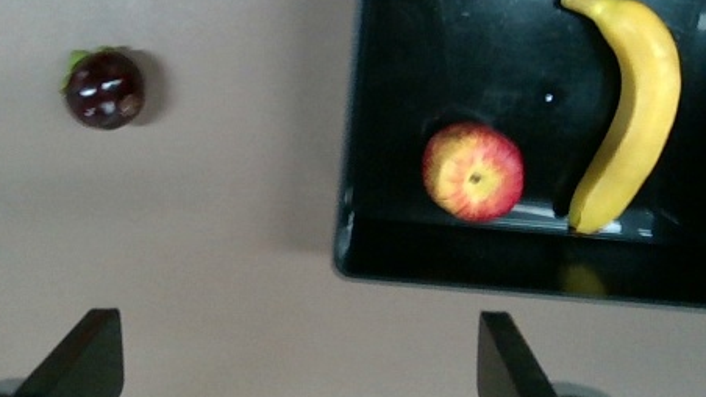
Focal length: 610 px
- Which direction, left or right as seen in the image, should the banana be nudged to get it closer to the small dark purple fruit at (105, 85)?
- left
- A curtain drawn across the picture starting from the right side would cover which first, the banana or the small dark purple fruit at (105, 85)?
- the banana
